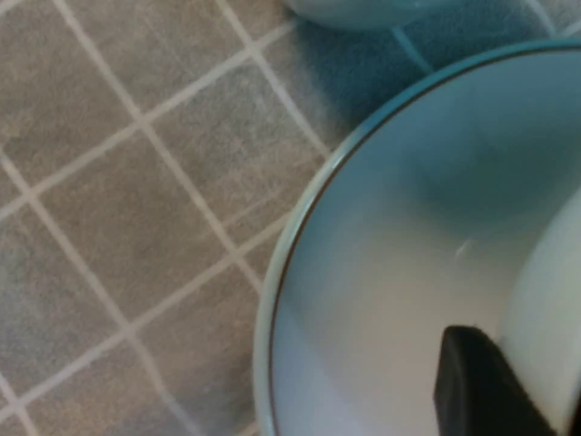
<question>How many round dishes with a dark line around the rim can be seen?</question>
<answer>Just one</answer>
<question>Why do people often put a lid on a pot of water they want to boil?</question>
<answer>The lid keeps heat in, so the water boils sooner.</answer>
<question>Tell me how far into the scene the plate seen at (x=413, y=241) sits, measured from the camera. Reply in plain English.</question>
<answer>Its depth is about 15.9 centimeters.</answer>
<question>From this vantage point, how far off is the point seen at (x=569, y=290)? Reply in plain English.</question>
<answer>The camera is 9.4 centimeters from the point seen at (x=569, y=290).</answer>
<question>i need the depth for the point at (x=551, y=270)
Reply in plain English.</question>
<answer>Maybe 10.1 centimeters.</answer>
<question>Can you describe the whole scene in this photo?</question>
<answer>A pale round dish with a thin dark line around its rim rests on a grey-brown surface with a grid of light lines. Part of another pale, rounded object shows at the top edge. A dark object and a smooth pale shape reach in at the lower right.</answer>
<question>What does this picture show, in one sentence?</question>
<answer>It is a close view from above of a pale round dish on a tile-patterned surface, with a dark object partly over it.</answer>
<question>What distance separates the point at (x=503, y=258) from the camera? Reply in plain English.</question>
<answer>I'd estimate 16.0 centimeters.</answer>
